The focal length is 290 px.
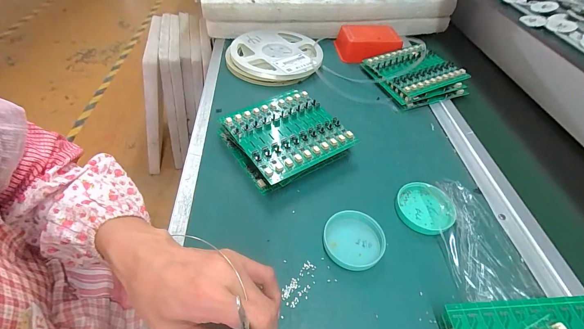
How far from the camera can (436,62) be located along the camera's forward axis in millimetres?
535

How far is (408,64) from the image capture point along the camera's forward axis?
1.748ft

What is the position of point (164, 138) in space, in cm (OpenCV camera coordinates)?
(-54.7, -11.2, 122.9)

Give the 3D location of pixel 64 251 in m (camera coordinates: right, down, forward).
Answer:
(-0.213, 0.081, 0.268)

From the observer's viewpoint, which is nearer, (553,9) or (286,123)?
(286,123)

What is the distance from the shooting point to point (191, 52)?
1013mm

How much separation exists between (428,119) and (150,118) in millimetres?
967

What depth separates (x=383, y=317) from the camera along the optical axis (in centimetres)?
26.7

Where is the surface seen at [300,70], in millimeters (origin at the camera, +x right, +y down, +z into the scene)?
(16, -169, 515)

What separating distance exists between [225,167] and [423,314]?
10.96 inches

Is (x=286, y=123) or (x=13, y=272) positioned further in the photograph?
(x=286, y=123)

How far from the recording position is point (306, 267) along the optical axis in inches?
11.51

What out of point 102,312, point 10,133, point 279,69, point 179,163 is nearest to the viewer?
point 10,133

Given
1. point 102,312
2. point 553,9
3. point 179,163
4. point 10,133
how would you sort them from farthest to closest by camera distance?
point 179,163, point 553,9, point 102,312, point 10,133

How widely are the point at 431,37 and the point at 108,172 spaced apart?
2.371 feet

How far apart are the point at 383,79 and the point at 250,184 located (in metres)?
0.318

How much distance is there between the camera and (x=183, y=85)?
41.13 inches

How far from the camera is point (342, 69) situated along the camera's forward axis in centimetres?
55.9

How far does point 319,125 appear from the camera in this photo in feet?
1.285

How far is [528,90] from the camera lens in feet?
1.777

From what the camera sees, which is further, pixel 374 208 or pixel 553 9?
pixel 553 9

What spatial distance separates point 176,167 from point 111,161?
1.066m

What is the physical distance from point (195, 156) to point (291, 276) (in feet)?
0.673
